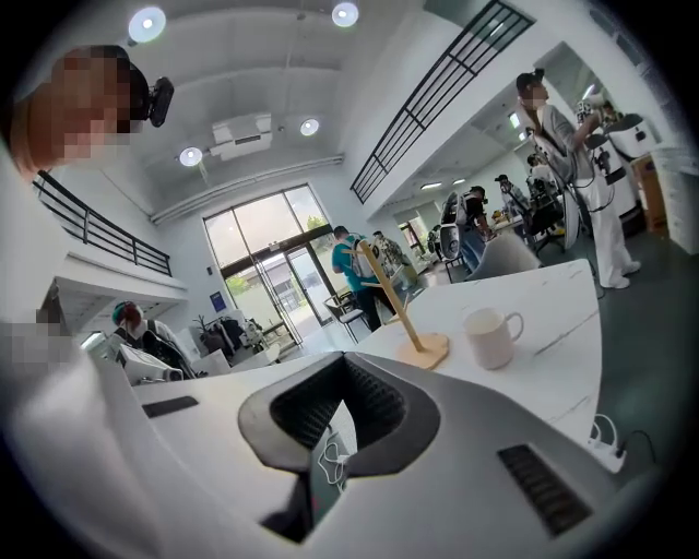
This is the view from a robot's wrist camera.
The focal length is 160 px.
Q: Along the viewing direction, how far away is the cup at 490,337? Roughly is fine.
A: 0.2 m
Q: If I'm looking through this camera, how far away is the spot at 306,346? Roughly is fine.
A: 3.5 m
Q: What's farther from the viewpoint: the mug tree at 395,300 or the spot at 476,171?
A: the spot at 476,171
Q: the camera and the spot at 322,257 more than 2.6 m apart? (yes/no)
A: yes
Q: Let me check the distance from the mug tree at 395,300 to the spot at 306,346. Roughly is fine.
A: 3.7 m
